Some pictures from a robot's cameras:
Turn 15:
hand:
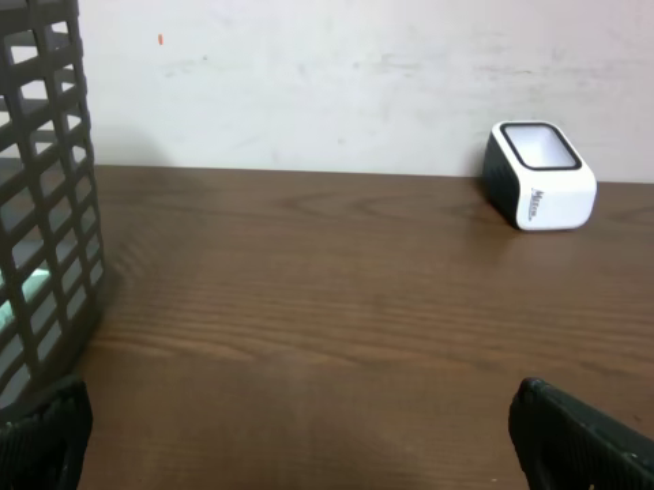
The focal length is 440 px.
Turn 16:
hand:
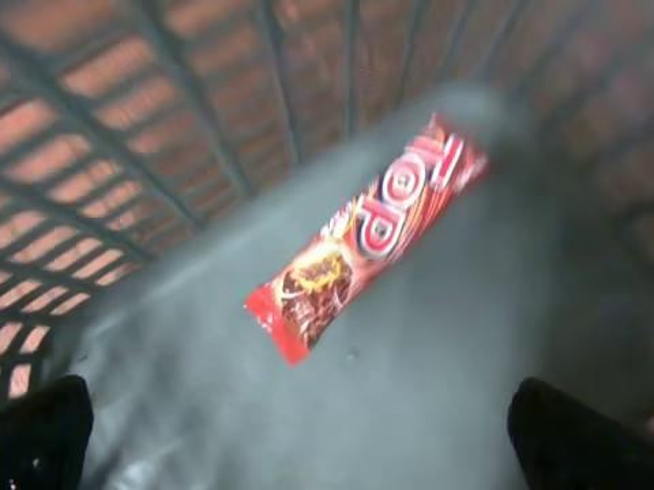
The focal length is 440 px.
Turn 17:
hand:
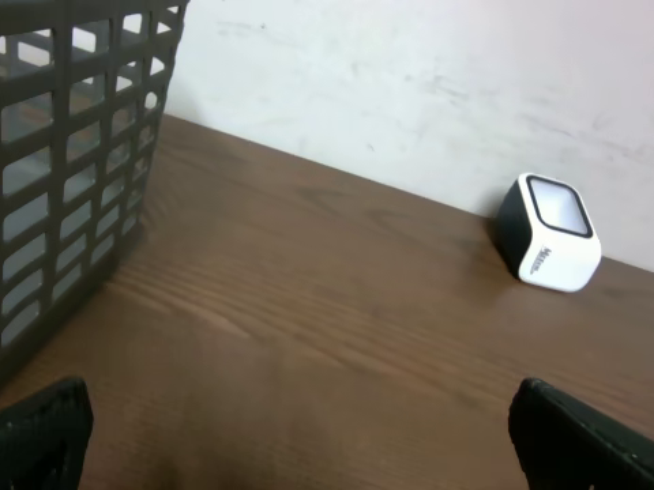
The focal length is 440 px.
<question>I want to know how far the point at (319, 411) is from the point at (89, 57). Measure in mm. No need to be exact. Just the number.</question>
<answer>240</answer>
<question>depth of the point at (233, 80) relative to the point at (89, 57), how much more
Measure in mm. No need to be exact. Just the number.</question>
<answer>405</answer>
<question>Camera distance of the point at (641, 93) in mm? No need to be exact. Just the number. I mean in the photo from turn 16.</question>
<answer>225</answer>
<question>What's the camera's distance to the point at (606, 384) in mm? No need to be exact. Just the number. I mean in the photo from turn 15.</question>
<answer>320</answer>
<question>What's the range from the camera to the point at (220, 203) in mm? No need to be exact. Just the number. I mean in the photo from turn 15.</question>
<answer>524</answer>
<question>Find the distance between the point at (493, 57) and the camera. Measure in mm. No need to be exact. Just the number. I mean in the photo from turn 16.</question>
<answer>279</answer>
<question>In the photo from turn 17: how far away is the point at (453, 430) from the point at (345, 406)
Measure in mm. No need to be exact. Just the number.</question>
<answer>79</answer>
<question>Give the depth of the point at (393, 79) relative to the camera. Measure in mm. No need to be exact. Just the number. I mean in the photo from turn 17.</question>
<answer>560</answer>
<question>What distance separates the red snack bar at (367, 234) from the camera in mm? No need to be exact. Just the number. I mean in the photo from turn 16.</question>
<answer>273</answer>
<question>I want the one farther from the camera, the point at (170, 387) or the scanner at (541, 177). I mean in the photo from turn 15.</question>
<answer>scanner at (541, 177)</answer>
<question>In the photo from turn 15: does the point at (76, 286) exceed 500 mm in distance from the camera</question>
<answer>No</answer>
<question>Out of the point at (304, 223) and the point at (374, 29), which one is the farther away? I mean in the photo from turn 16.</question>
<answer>point at (304, 223)</answer>
